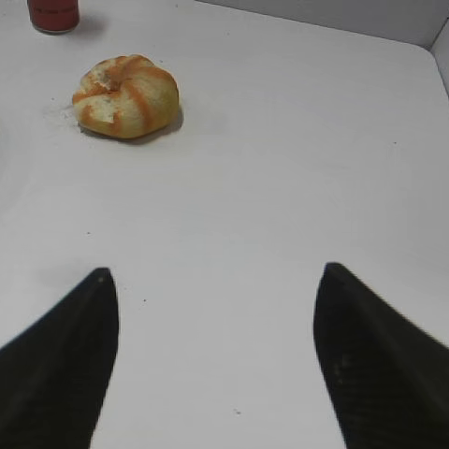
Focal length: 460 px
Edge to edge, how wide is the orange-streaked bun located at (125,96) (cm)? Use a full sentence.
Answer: The real width of the orange-streaked bun located at (125,96) is roughly 9.8 cm.
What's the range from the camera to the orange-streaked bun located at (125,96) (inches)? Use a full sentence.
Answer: The orange-streaked bun located at (125,96) is at a depth of 16.6 in.
